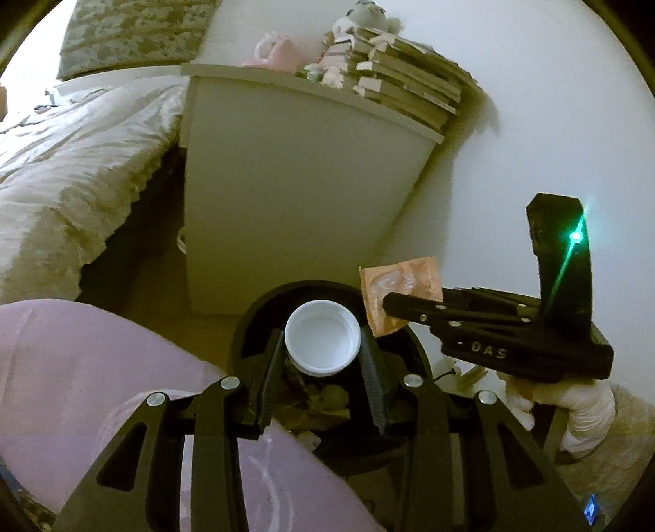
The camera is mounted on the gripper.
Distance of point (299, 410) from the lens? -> about 43.2 centimetres
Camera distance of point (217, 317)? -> about 81.1 centimetres
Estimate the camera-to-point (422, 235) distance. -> about 64.2 centimetres
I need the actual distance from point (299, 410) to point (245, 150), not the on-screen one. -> about 52.3 centimetres
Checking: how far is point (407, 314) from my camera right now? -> about 17.6 centimetres
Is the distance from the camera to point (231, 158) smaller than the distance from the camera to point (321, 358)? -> no
